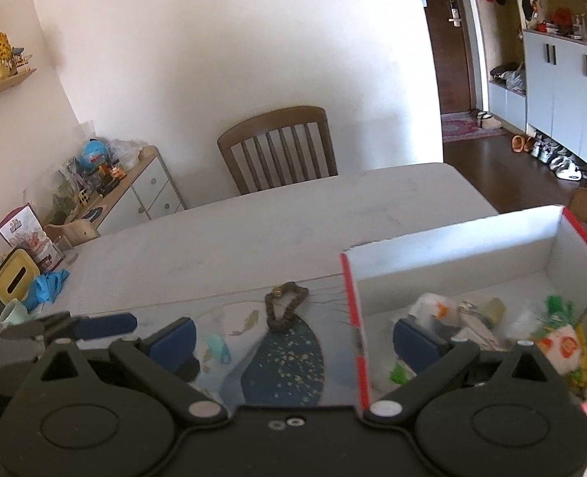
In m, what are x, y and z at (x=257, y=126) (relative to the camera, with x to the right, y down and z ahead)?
(-0.143, -0.439, 1.149)

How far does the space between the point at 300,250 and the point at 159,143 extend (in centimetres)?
108.2

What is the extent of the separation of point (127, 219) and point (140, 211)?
0.307 feet

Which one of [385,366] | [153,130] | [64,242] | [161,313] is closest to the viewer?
[385,366]

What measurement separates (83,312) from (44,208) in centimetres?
61.0

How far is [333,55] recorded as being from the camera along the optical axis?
1.043m

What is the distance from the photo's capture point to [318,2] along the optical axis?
2.972 ft

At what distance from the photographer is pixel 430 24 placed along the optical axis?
2.062 meters

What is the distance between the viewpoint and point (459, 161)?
1958 mm

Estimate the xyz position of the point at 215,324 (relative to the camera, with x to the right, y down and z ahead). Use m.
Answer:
(-0.110, 0.121, 0.413)

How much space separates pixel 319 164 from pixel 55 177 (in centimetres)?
109.1

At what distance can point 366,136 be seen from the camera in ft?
4.098

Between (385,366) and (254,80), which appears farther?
(254,80)

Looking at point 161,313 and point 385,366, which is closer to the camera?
point 385,366

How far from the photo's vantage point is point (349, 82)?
43.73 inches

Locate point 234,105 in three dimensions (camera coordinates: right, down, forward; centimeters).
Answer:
(-24.5, -54.7, 117.0)

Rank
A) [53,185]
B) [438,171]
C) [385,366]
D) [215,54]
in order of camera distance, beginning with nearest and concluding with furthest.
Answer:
1. [385,366]
2. [438,171]
3. [53,185]
4. [215,54]

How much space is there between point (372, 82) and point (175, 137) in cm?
86.7

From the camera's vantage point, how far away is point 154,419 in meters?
0.048

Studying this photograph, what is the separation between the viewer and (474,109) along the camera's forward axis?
2.479 meters

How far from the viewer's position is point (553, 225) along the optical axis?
0.264 meters

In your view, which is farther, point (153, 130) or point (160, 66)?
point (153, 130)

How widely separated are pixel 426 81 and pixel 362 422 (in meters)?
1.359
